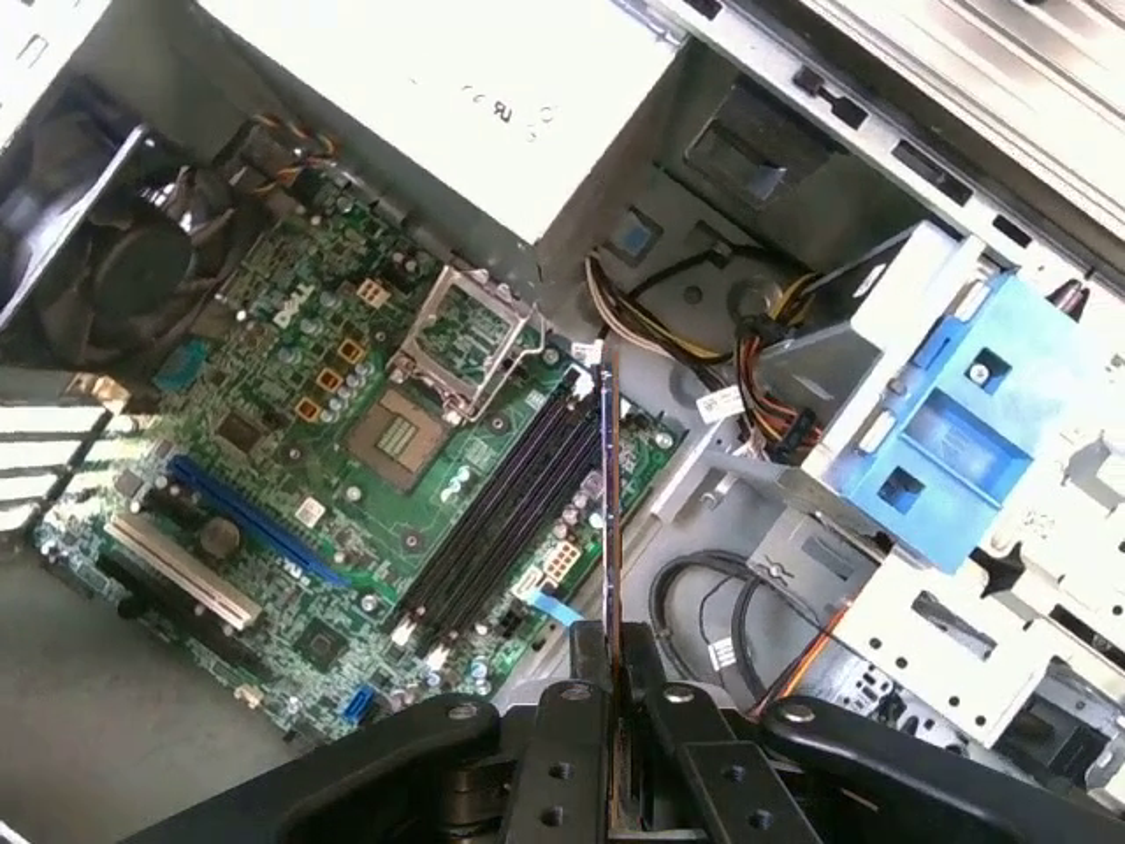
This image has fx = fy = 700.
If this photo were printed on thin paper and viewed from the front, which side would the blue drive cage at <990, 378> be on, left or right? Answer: Right.
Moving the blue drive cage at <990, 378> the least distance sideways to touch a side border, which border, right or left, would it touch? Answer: Right.
